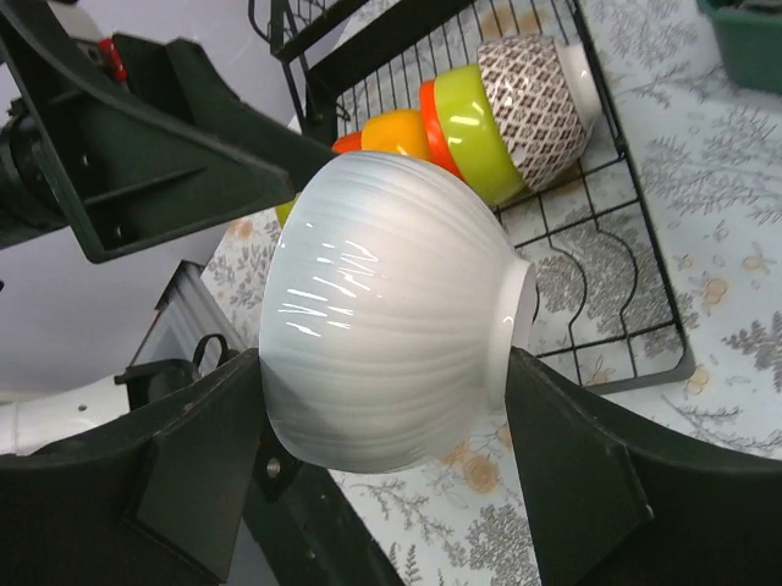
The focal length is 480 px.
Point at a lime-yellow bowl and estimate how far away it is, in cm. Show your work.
Location: (468, 125)
Edges: (448, 71), (501, 201)
Span in pixels = √((501 − 448)² + (201 − 71)²) = 140 px
True span ≈ 10.3 cm
Distance = focal length × true span / span in pixels = 480 × 10.3 / 140 = 35.3 cm
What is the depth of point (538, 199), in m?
0.404
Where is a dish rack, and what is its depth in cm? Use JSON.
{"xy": [609, 326], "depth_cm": 34.5}
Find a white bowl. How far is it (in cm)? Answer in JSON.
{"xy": [400, 296], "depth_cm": 12.8}
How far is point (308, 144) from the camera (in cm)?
26.8
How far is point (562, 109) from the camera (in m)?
0.308
